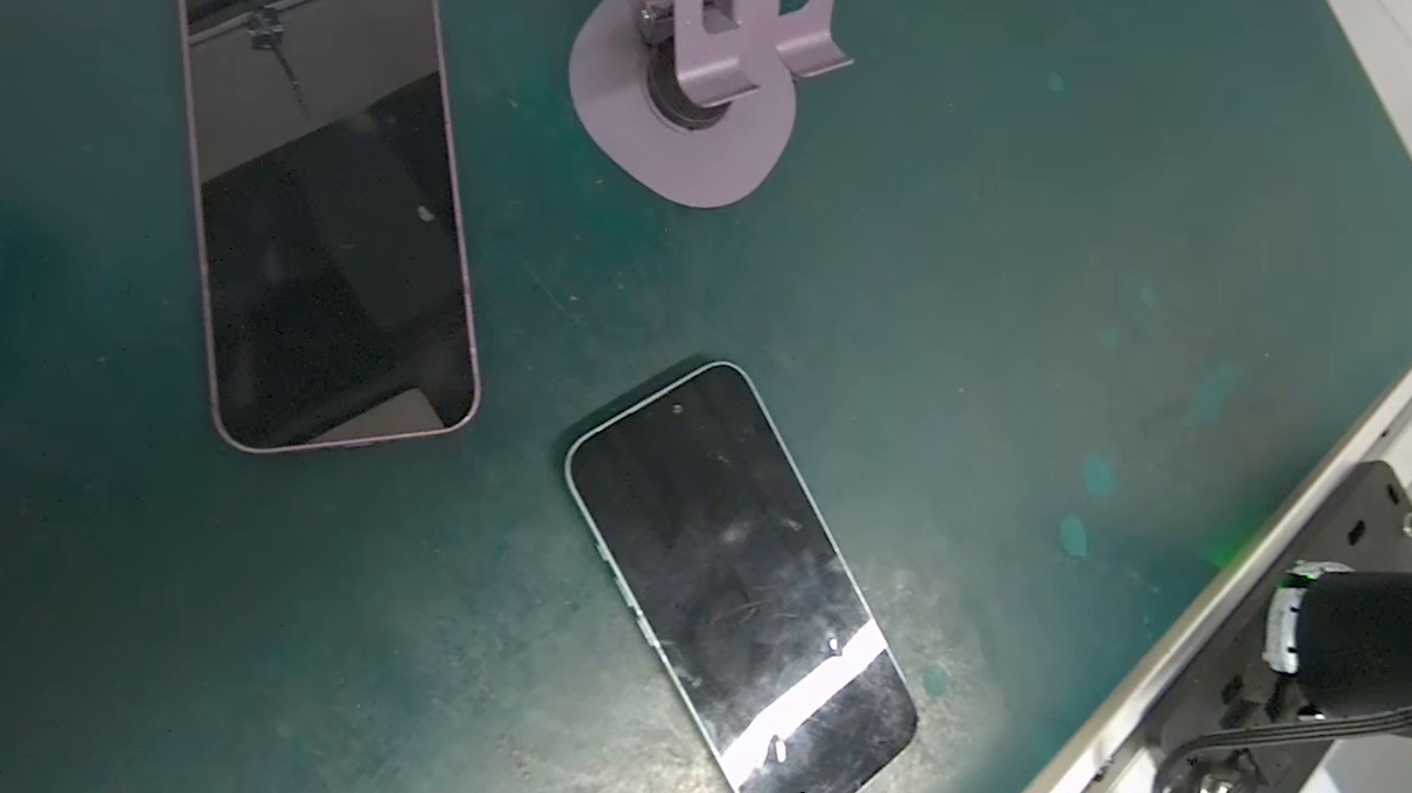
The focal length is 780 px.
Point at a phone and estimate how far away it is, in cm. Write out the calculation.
Location: (687, 486)
Endpoints: (658, 652), (840, 557)
Span in the image = sqrt((840 - 658)^2 + (652 - 557)^2) = 205 px
Physical span: about 7.1 cm
Distance = focal length * physical span / span in the image = 780 * 7.1 / 205 = 27.0 cm
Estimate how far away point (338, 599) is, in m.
0.232
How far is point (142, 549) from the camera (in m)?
0.217
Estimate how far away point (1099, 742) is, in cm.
31.8
